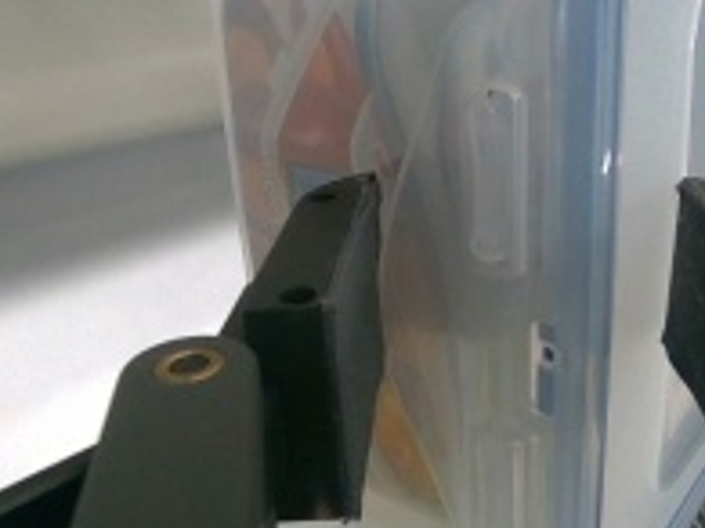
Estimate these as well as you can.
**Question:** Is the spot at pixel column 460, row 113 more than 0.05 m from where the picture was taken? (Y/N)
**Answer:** Y.

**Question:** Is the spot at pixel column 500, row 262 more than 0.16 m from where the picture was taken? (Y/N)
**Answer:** N.

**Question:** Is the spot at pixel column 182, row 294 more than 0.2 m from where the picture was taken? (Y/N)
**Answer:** Y.

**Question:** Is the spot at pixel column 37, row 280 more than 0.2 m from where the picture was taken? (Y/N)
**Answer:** Y.

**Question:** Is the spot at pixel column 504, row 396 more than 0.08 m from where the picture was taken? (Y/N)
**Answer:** Y.

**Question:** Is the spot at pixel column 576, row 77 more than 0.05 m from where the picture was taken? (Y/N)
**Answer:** Y.

